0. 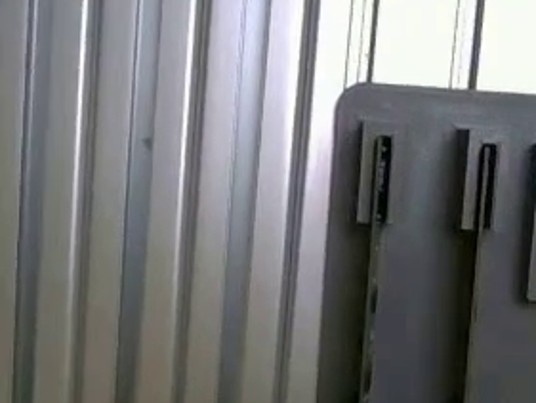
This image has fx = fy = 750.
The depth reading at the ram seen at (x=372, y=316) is 27.2 centimetres.
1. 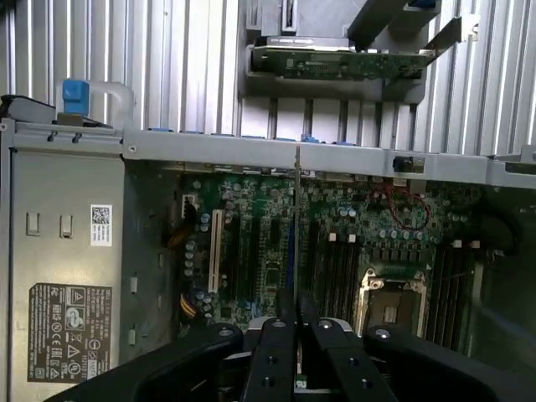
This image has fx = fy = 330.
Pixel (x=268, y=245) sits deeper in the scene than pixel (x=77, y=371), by 14.9 centimetres.
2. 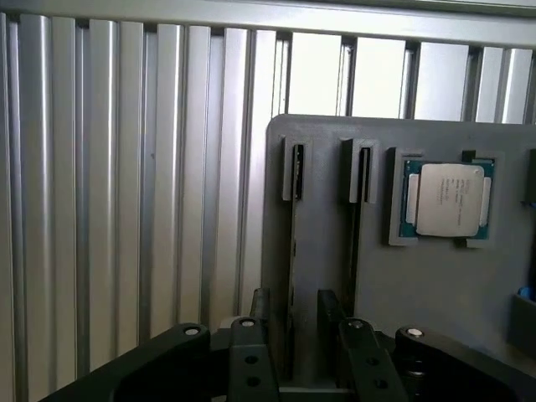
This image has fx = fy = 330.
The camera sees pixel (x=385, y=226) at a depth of 20.2 centimetres.
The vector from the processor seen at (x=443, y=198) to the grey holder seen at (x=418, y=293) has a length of 6.3 centimetres.
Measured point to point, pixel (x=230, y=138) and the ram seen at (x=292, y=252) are 8.0 centimetres apart.
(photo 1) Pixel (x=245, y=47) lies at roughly 35.5 centimetres from the camera.
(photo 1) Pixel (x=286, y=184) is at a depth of 35.5 centimetres.
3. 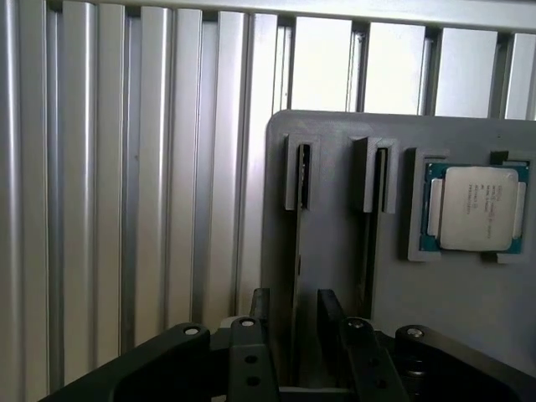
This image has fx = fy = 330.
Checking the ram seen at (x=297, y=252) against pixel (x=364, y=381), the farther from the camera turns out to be the ram seen at (x=297, y=252).
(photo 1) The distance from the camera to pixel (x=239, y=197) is 35.4 centimetres.
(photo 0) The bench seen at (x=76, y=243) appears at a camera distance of 29.6 centimetres.
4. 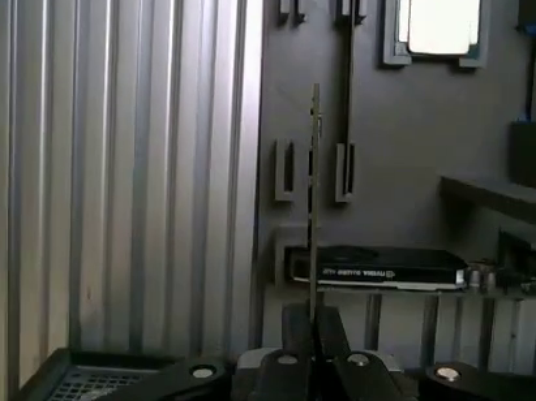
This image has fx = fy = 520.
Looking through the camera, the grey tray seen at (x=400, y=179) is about 33.0 centimetres away.
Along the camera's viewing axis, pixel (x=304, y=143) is 32.4 centimetres out.
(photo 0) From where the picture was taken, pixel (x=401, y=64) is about 28.1 centimetres away.
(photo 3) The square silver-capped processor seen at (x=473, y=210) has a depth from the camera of 16.3 centimetres.
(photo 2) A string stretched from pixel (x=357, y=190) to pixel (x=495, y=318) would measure 13.2 centimetres.
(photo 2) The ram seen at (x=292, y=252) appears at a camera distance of 18.0 centimetres.
